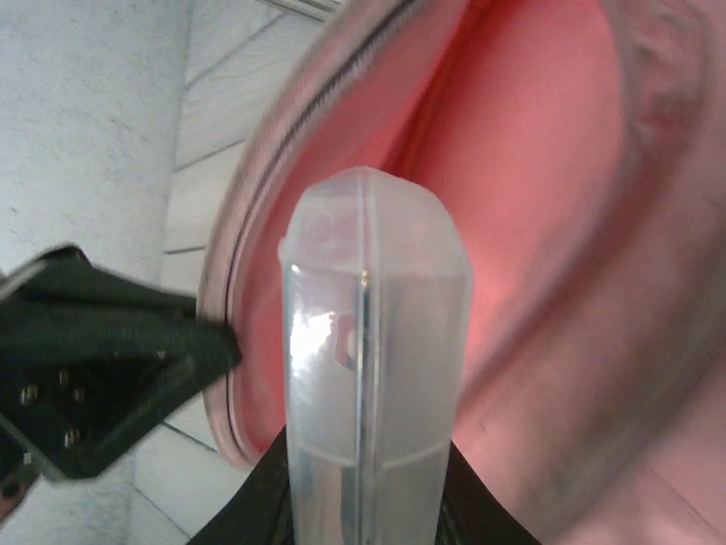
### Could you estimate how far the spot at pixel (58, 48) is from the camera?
61.7 cm.

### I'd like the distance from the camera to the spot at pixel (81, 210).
63.5 cm.

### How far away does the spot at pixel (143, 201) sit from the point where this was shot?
67.0 cm.

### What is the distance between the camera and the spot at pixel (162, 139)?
67.0 cm.

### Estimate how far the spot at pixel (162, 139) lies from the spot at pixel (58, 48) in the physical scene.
17.5 cm.

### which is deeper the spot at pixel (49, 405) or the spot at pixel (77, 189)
The spot at pixel (77, 189).

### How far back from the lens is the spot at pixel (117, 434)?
14.8 cm.

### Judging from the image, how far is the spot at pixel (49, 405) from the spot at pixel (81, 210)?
59.8 cm.

